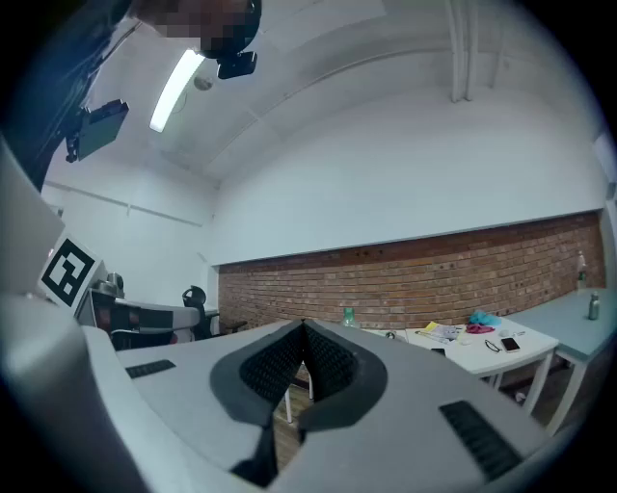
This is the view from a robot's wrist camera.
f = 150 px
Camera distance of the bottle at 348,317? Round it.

Approx. 83 centimeters.

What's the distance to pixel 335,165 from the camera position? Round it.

Approx. 127 centimeters.

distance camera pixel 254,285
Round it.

Approx. 179 centimeters.

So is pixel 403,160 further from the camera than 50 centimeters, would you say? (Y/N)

Y.

